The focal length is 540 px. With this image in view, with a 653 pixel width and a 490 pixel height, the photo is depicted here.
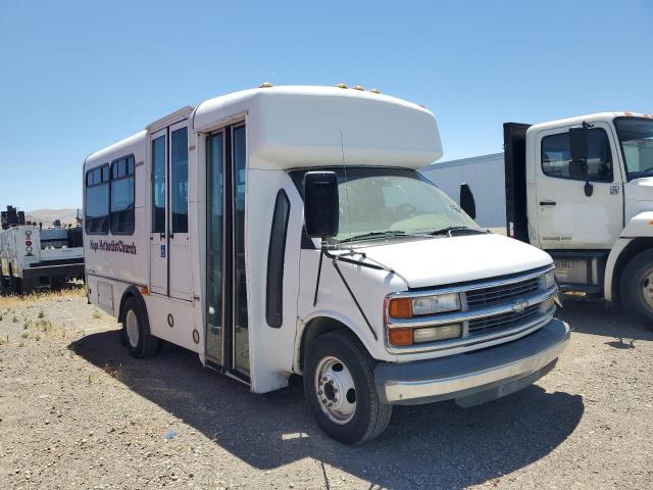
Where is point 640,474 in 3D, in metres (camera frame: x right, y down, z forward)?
(2.07, 1.51, 3.59)

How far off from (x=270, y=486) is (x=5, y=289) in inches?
635

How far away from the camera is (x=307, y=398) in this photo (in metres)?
4.41

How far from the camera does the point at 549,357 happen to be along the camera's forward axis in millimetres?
4238

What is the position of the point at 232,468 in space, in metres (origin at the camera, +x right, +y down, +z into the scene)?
(-0.68, 1.60, 3.92)

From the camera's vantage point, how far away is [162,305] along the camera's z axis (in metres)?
6.45

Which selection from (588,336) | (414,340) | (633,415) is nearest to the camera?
(414,340)

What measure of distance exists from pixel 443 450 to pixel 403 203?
2093 mm

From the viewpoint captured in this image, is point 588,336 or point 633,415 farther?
point 588,336

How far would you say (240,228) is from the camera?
505 centimetres

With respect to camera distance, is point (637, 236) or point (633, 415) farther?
point (637, 236)

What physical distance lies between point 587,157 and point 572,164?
0.20m

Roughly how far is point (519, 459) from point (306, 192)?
7.93ft

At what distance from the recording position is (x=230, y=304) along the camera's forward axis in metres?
5.21

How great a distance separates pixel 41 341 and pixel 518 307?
7462mm

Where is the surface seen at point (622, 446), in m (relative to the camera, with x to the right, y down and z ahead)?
(2.16, 1.47, 3.97)

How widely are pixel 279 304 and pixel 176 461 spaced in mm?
1441

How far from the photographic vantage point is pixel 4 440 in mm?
4582

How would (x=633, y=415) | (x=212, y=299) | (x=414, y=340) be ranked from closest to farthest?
(x=414, y=340)
(x=633, y=415)
(x=212, y=299)

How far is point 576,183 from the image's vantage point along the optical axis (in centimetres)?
775

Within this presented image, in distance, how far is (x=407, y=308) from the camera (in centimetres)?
364

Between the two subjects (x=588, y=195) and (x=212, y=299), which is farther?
(x=588, y=195)

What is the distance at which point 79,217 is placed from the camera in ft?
54.4
